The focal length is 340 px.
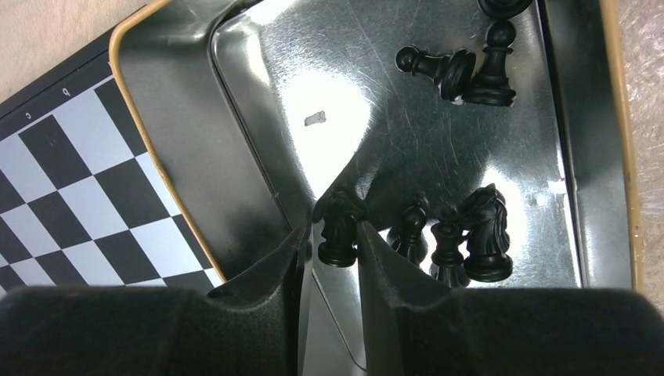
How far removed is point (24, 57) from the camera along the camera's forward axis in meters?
0.17

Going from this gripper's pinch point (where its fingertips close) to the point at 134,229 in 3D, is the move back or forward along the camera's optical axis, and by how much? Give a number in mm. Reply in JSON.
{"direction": "forward", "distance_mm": 23}

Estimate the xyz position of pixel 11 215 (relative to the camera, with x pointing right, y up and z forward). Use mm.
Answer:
(-193, -13, 199)

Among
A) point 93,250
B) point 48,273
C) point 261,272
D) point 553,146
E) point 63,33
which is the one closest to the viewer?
point 261,272

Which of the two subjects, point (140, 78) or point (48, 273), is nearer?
point (140, 78)

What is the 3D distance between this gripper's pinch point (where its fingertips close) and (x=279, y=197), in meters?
0.03

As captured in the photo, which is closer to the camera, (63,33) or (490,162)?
(490,162)

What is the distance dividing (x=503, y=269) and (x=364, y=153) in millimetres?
67

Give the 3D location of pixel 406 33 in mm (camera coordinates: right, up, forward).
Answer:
(23, 53, 112)

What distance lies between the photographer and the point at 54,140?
16.1cm

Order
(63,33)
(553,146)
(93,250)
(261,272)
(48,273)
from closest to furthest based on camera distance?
(261,272) → (553,146) → (63,33) → (93,250) → (48,273)

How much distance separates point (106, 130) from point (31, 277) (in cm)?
15.0

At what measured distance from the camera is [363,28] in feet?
0.38

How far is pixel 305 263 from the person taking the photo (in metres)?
0.11

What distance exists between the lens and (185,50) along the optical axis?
0.12 m

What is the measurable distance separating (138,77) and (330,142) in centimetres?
6.9

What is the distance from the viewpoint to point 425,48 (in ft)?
0.37

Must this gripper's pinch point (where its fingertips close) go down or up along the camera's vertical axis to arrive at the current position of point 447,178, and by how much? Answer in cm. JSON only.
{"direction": "up", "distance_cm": 2.1}

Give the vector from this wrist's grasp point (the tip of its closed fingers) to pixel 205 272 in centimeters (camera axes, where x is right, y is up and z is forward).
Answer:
(-6.6, -2.5, 2.2)

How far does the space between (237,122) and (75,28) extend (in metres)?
0.09

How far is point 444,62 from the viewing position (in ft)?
0.35

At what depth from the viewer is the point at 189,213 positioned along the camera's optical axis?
0.363 ft

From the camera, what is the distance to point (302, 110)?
13.5 centimetres

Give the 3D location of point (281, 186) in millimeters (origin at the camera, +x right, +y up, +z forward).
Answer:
(-25, 3, 152)

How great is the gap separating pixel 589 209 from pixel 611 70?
2.67 inches

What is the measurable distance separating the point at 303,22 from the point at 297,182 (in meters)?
0.06

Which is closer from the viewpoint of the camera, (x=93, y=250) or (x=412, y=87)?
(x=412, y=87)
